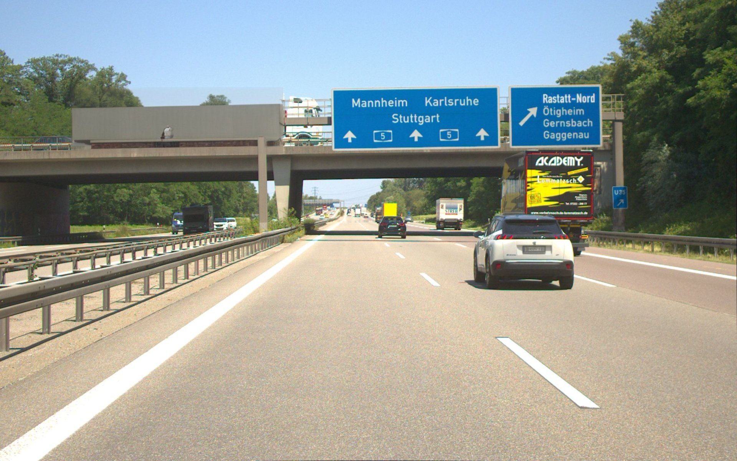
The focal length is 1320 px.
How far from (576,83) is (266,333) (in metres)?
60.2

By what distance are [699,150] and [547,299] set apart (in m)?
49.7

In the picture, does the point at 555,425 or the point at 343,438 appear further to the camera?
the point at 555,425

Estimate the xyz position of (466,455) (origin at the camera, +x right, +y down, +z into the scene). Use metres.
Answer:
(0.63, 1.44, 8.30)

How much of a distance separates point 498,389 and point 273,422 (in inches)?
100

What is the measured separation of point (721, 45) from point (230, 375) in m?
59.1

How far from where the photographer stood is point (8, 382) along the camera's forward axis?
11.7 meters

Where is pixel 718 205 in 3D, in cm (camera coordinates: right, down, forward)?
(1703, -96, 6361)

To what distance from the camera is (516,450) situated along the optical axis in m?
8.48

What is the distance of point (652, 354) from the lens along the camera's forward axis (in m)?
14.4

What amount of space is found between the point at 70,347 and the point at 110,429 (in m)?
5.82

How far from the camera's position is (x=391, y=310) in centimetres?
2054

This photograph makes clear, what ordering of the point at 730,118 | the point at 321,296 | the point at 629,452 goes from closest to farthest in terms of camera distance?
1. the point at 629,452
2. the point at 321,296
3. the point at 730,118

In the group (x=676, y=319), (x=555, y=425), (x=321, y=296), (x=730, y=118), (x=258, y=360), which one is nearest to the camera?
(x=555, y=425)

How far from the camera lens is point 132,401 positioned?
10.6 meters

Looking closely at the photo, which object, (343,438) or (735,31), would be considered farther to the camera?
(735,31)

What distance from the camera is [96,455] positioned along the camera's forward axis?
8.25 metres

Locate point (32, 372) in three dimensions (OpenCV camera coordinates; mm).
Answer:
(-3173, 1385, 12513)

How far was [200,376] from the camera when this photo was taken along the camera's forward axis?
40.1ft

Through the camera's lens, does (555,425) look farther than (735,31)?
No

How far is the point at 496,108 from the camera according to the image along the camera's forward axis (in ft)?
245

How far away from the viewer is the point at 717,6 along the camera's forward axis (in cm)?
6758

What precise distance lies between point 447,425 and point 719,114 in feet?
183
